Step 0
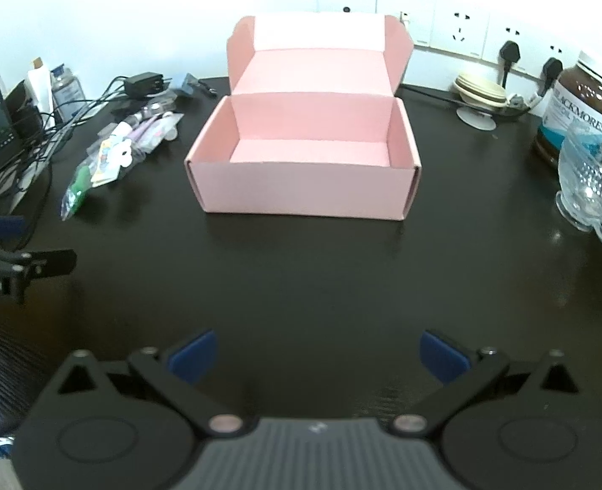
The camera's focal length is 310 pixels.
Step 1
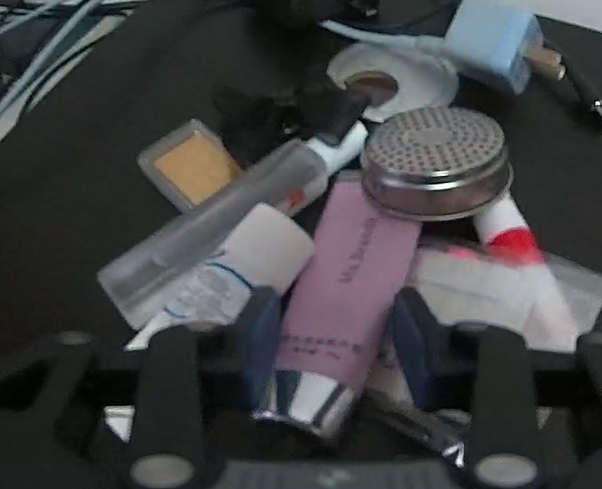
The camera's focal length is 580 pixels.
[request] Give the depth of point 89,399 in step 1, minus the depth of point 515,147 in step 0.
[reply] -24.3 cm
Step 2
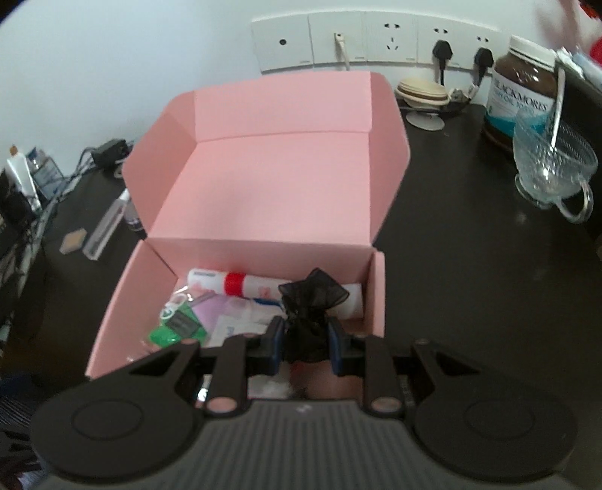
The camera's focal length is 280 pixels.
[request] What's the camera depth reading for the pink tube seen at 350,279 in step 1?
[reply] 16.2 cm
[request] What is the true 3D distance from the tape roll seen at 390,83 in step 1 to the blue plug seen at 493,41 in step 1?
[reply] 5.0 cm
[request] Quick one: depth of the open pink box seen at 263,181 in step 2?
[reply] 19.8 cm
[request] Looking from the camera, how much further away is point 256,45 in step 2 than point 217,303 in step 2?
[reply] 14.3 cm
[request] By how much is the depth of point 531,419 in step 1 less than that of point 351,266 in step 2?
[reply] 10.8 cm
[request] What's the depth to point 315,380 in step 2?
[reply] 16.8 cm
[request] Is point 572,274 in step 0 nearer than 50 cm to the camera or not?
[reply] yes
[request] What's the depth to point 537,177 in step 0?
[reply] 28.9 cm
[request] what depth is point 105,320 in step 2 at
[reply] 15.1 cm
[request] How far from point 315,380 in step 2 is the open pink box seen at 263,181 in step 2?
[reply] 14.3 cm
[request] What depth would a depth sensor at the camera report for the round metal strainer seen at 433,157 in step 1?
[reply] 18.3 cm
